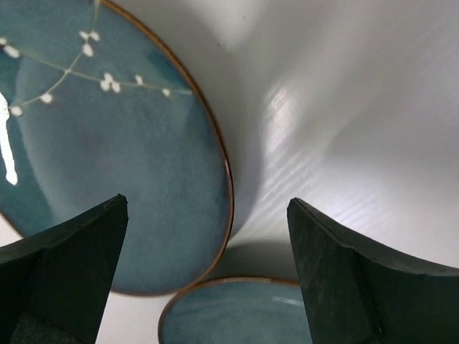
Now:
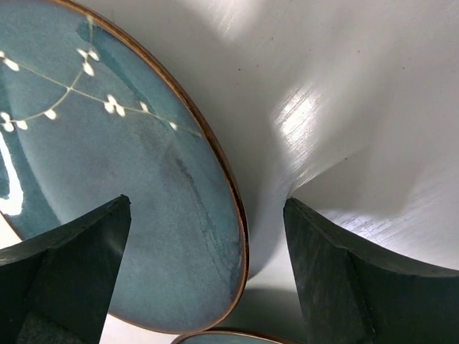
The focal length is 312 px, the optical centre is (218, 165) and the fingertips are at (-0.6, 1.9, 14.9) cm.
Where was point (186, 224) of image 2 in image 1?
[176, 185]
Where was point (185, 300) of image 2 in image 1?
[177, 260]
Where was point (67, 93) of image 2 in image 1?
[65, 76]
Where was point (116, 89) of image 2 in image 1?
[113, 66]
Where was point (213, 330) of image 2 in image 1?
[205, 282]
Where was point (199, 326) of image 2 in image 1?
[190, 280]
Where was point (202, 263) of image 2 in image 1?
[191, 220]
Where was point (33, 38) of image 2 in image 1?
[37, 24]
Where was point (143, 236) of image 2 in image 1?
[135, 207]
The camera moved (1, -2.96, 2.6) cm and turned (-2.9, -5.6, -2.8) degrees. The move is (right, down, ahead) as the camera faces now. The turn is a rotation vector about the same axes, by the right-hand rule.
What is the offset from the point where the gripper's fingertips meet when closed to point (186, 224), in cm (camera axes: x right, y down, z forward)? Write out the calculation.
In image 1: (176, 185)
Lens distortion: small
Without the rotation = (176, 185) rotated by (2.9, 5.6, 2.8) degrees = (206, 168)
Shift in y = 168 - 224 = -56 px
Pixels from centre = 168 - 165 = 3 px
Depth = (focal length * move down - pixels from centre * move ahead) / shift = (312 * (-2.96) - 3 * 2.6) / (-56) = (-923.52 - 7.8) / (-56) = -931.32 / (-56) = 16.6 cm
Right of the camera = (x - centre x) * depth / focal length = (186 - 218) * 16.6 / 312 = -1.7 cm
Down from the camera = (y - centre y) * depth / focal length = (224 - 165) * 16.6 / 312 = 3.1 cm
Offset = (right, down, depth) - fingertips = (-1.7, 3.1, 16.6) - (-0.6, 1.9, 14.9) = (-1.1, 1.2, 1.7) cm
Between the fingers? no
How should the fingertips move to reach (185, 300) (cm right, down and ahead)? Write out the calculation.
In image 1: (177, 260)
Lens distortion: small
Without the rotation = (177, 260) rotated by (2.9, 5.6, 2.8) degrees = (204, 241)
Shift in y = 241 - 300 = -59 px
Pixels from centre = 241 - 165 = 76 px
Depth = (focal length * move down - pixels from centre * move ahead) / shift = (312 * (-2.96) - 76 * 2.6) / (-59) = (-923.52 - 197.6) / (-59) = -1121.12 / (-59) = 19.0 cm
Right of the camera = (x - centre x) * depth / focal length = (185 - 218) * 19.0 / 312 = -2.0 cm
Down from the camera = (y - centre y) * depth / focal length = (300 - 165) * 19.0 / 312 = 8.2 cm
Offset = (right, down, depth) - fingertips = (-2.0, 8.2, 19.0) - (-0.6, 1.9, 14.9) = (-1.4, 6.3, 4.1) cm
Between the fingers? no
